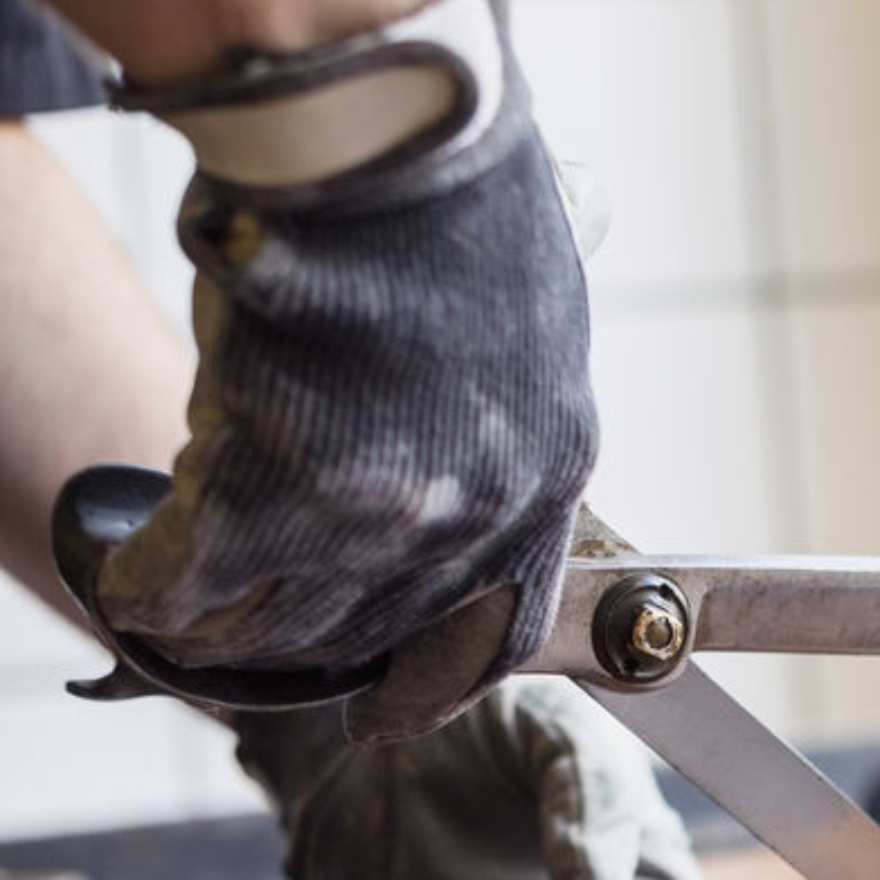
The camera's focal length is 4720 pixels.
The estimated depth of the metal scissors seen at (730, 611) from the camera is 115 cm.
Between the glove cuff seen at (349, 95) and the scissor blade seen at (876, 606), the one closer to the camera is the glove cuff.
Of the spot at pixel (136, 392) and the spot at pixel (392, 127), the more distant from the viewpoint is the spot at pixel (136, 392).
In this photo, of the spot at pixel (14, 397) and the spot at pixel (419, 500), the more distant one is the spot at pixel (14, 397).
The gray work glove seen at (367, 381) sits 100 cm from the camera.
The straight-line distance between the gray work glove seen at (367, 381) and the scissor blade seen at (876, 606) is 21 cm.
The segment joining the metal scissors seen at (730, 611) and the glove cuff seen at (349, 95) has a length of 21 cm.
